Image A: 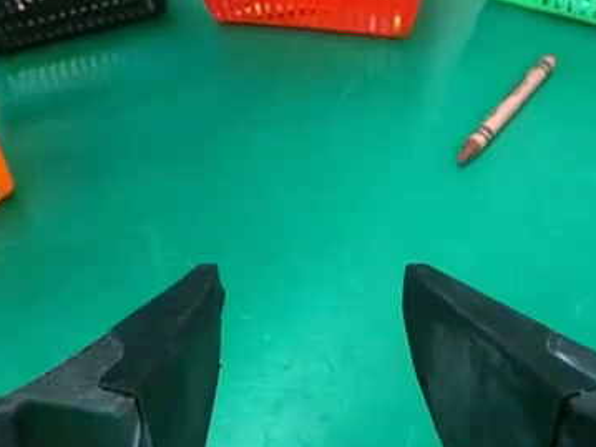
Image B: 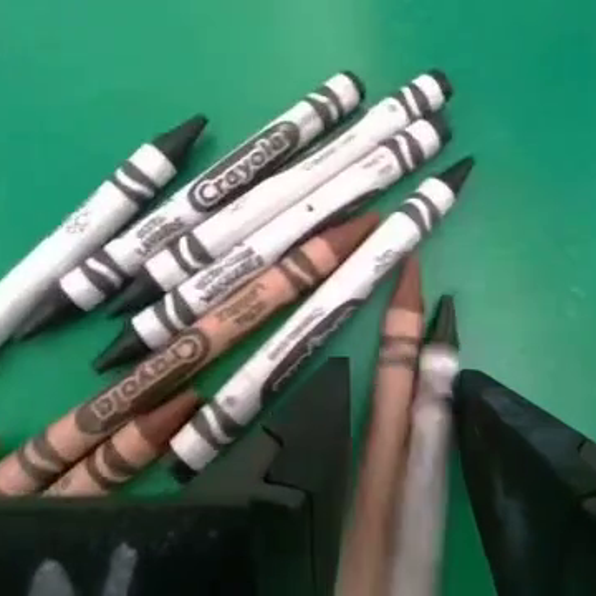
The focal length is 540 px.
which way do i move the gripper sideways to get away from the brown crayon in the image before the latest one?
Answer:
Left.
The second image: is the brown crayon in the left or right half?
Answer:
Left.
